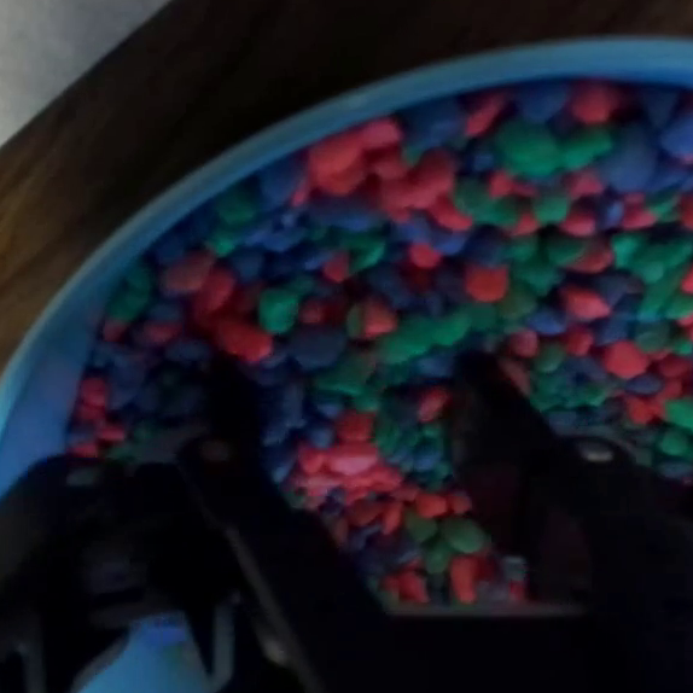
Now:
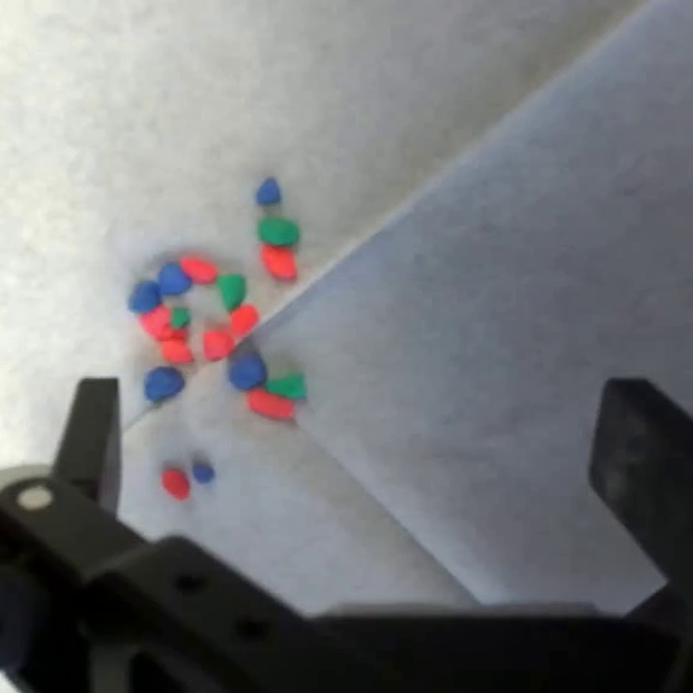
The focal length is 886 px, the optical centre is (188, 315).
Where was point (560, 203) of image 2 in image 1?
out of view
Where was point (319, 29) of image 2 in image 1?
out of view
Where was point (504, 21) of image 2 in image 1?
out of view
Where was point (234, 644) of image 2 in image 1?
on the gripper
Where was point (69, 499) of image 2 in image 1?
on the gripper
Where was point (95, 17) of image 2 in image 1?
out of view
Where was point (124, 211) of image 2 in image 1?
out of view
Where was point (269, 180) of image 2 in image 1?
out of view
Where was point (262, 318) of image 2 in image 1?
out of view
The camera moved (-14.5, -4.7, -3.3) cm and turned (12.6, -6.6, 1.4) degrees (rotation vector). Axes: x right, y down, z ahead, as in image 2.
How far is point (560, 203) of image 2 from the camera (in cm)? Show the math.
In image 1: out of view, so can't triangulate
Estimated depth ≈ 18.5 cm
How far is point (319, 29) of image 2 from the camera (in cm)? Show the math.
In image 1: out of view, so can't triangulate
Estimated depth ≈ 17.4 cm
